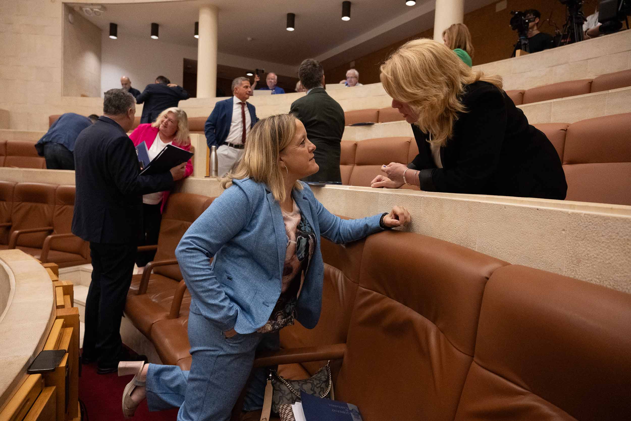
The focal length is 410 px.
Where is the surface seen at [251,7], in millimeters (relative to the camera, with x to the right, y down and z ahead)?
(-1404, -4425, 8867)

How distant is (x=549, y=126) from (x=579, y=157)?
0.85 ft

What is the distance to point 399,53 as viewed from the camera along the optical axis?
4.12 ft

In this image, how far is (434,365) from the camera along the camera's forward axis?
92 centimetres

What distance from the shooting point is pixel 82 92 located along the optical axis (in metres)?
9.76

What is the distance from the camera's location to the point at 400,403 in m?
1.01

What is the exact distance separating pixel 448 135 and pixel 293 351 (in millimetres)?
838

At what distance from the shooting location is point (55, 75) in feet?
29.6

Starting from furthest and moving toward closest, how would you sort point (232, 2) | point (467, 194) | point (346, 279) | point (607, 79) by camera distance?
point (232, 2), point (607, 79), point (346, 279), point (467, 194)

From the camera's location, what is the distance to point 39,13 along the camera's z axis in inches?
350

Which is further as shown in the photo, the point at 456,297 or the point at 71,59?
the point at 71,59

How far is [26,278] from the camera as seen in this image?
1678mm

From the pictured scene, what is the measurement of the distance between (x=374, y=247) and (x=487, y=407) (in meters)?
0.60

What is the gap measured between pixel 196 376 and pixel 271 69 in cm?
1323

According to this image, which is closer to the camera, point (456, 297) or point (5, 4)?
point (456, 297)

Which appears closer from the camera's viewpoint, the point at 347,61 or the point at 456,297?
the point at 456,297

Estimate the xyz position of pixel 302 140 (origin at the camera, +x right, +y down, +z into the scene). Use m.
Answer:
(-0.04, -0.23, 1.36)

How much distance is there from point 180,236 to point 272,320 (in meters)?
1.53

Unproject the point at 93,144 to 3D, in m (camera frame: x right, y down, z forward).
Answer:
(-1.20, -0.36, 2.19)

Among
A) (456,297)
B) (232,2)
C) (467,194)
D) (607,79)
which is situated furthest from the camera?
(232,2)

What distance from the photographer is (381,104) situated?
6.01m

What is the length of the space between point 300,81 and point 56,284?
1.88 m

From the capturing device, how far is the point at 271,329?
1.29 metres
